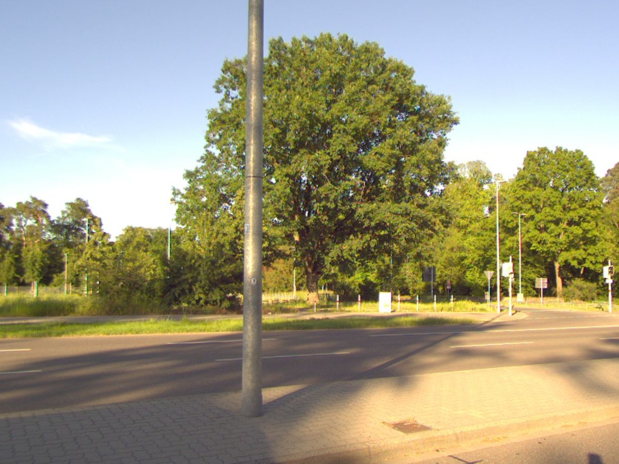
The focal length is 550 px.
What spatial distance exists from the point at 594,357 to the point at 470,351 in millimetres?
2404

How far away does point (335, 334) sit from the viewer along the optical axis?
1480 cm

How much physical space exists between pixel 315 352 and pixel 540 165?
74.7 meters

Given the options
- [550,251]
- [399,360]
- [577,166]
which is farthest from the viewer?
[550,251]

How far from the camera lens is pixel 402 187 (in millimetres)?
44596

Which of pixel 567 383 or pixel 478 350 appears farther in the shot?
pixel 478 350

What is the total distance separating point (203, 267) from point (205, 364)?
57.6 feet

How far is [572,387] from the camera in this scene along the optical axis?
699cm

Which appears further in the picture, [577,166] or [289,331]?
[577,166]

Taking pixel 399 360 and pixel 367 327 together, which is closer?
pixel 399 360

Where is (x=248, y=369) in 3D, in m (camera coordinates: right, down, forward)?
(-0.98, 2.09, 8.66)

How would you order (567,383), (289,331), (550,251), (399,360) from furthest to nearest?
(550,251)
(289,331)
(399,360)
(567,383)

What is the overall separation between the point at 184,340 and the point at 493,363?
23.5 feet

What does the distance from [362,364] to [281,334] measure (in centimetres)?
571

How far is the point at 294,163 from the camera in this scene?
37.0 m

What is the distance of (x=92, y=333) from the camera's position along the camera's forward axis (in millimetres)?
15061

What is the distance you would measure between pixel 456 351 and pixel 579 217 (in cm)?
7232

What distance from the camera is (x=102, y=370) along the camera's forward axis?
8.31m

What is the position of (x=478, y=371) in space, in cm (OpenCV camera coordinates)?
(246, 196, 799)

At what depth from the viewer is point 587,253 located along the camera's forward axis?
74.6 metres

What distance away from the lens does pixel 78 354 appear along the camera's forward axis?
10.2 meters

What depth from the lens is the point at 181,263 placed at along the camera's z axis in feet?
92.6

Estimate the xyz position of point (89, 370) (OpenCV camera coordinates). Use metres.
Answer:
(-3.45, 2.08, 8.53)
